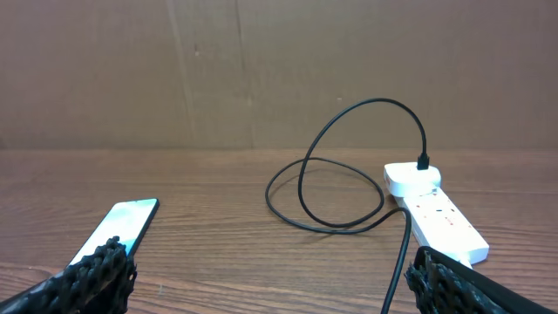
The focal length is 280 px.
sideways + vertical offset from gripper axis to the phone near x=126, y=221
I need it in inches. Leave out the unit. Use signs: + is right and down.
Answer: [-8.9, 7.7]
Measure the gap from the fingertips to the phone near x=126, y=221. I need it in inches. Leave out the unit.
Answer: 15.9
